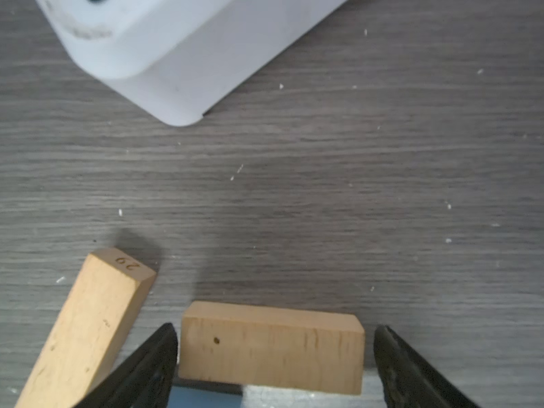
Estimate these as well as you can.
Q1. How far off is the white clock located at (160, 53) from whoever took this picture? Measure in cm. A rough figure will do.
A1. 6cm

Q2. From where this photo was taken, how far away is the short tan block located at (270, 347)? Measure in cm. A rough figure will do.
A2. 8cm

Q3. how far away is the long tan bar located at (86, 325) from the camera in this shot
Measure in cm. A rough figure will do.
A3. 10cm

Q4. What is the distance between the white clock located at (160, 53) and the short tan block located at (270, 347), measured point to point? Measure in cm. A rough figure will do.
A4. 10cm

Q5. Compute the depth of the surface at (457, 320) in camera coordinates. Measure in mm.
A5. 99mm

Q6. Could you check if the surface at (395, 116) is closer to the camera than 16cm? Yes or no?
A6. Yes

